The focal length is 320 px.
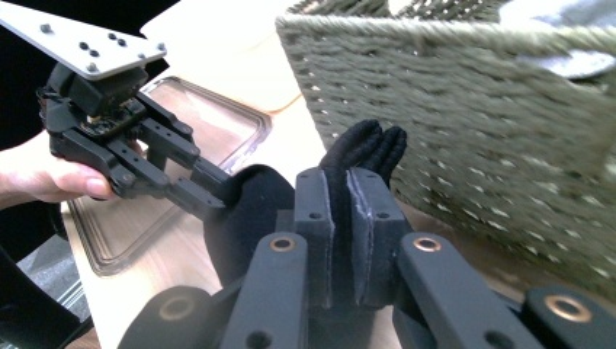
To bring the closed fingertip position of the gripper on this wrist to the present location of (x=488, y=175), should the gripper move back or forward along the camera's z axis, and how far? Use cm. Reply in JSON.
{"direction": "forward", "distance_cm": 2.2}

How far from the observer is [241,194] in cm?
23.6

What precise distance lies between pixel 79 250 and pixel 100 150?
135 millimetres

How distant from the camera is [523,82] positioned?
97 mm

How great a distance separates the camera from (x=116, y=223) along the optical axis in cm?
29.6

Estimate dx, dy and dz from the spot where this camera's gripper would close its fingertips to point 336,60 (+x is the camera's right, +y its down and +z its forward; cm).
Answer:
(0.5, -6.2, 4.1)

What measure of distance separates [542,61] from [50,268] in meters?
1.730

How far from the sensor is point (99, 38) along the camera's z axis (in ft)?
0.660

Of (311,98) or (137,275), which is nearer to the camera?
(311,98)

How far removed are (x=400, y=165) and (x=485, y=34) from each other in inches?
3.52

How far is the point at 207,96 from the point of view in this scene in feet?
1.310

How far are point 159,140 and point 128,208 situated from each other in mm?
100

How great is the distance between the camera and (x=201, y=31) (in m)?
0.495

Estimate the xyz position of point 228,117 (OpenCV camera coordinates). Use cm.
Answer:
(-8.7, -6.2, 35.0)

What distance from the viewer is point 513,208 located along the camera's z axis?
0.137 metres

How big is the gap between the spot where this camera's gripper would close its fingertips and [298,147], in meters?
0.167

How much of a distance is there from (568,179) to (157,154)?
264mm

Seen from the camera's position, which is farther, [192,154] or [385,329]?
[192,154]

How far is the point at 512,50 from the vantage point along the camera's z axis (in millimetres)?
93

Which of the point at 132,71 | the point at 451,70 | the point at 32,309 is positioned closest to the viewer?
the point at 451,70

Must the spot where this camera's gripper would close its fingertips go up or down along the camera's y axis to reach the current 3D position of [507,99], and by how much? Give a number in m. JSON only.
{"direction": "up", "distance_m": 0.031}

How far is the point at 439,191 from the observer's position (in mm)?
167

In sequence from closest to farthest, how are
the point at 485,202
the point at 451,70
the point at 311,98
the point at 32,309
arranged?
the point at 451,70, the point at 485,202, the point at 311,98, the point at 32,309

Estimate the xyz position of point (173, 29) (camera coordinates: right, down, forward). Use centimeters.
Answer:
(-20.1, -21.6, 47.2)

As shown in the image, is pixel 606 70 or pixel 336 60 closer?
pixel 606 70

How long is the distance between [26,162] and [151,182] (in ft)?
0.333

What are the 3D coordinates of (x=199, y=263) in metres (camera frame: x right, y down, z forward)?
(-0.079, 0.066, 0.230)
